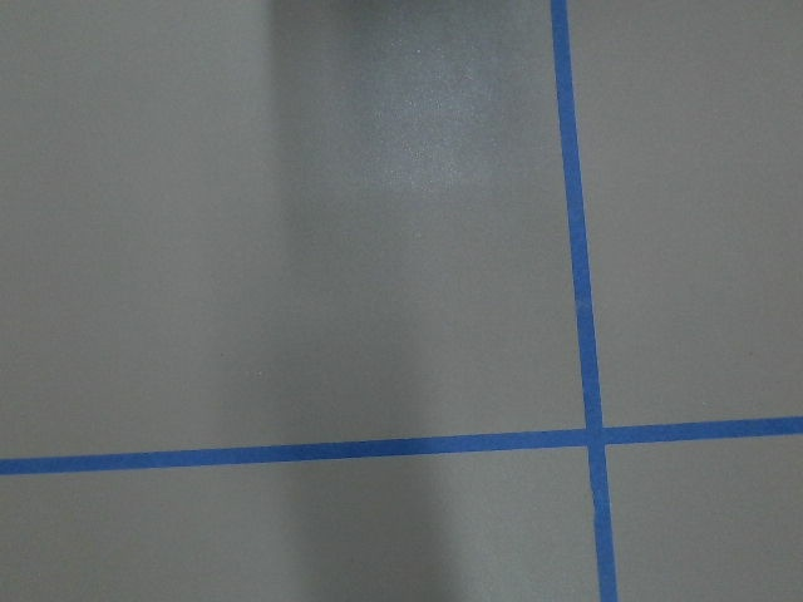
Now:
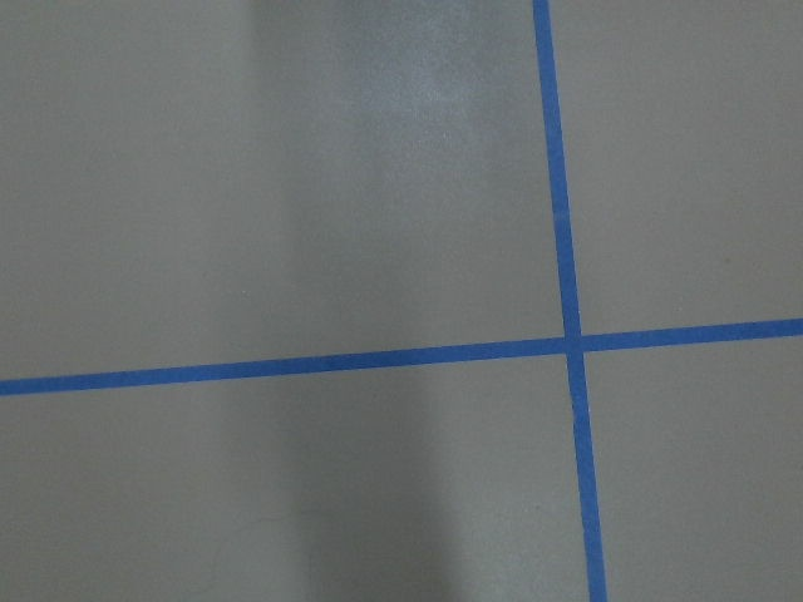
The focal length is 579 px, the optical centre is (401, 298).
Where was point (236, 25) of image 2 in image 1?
[253, 98]
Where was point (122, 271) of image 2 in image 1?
[133, 350]
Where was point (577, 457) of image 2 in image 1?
[597, 551]
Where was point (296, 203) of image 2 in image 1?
[313, 284]
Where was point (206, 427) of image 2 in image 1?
[218, 512]
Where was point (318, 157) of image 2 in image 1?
[335, 237]
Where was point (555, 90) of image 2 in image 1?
[579, 174]
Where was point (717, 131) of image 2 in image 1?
[743, 220]
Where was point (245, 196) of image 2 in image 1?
[260, 275]
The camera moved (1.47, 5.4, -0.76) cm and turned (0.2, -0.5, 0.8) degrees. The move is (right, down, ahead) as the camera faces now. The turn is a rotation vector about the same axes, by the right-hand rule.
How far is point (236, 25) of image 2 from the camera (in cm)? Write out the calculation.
Same point in image 1: (253, 98)
Lens distortion: small
Corrected for the turn = (253, 98) rotated by (-0.2, 0.5, -0.8) degrees = (256, 103)
Parallax in y = 103 - 25 = 78 px
Pixels from centre = 103 - 298 = -195 px
Depth = (focal length * move down - pixels from centre * move ahead) / parallax = (579 * 5.4 - (-195) * (-0.76)) / 78 = (3126.6 - 148.2) / 78 = 2978.4 / 78 = 38.2 cm
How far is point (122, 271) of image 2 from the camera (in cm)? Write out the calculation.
Same point in image 1: (133, 350)
Lens distortion: small
Corrected for the turn = (133, 350) rotated by (-0.2, 0.5, -0.8) degrees = (140, 356)
Parallax in y = 356 - 271 = 85 px
Pixels from centre = 356 - 298 = 58 px
Depth = (focal length * move down - pixels from centre * move ahead) / parallax = (579 * 5.4 - 58 * (-0.76)) / 85 = (3126.6 - (-44.08)) / 85 = 3170.68 / 85 = 37.3 cm
